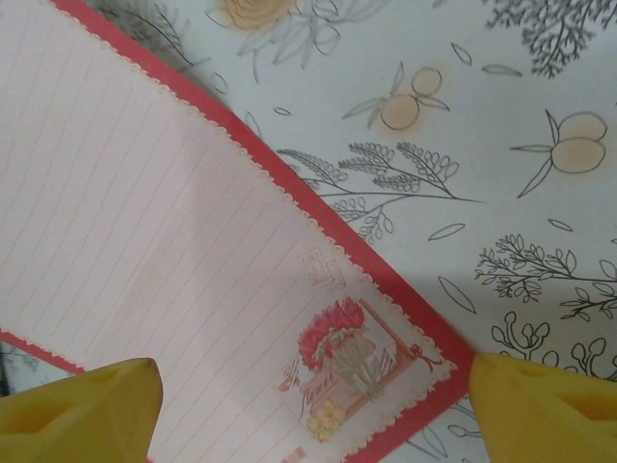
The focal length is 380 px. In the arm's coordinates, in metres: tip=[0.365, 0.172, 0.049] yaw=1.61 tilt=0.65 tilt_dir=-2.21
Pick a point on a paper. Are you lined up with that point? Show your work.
Paper: pixel (152, 243)
Spot straight below the gripper: (370, 334)
Error right in the image ≈ -0.098 m
Error up in the image ≈ 0.029 m
Image right, in the arm's axes = (cos(yaw), sin(yaw)) = (cos(1.61), sin(1.61)) = (-0.039, 0.999)
Image up, in the arm's axes = (-sin(yaw), cos(yaw)) = (-0.999, -0.039)
Move = error right · image right + error up · image up = -0.098 · (-0.039, 0.999) + 0.029 · (-0.999, -0.039) = (-0.025, -0.099) m
Goal = tip + move = (0.365, 0.172) + (-0.025, -0.099) = (0.340, 0.073) m
Length of the move = √((-0.025)² + (-0.099)²) = 0.102 m
Lined up (within 0.02 m)? 0.102 ≥ 0.02, so no
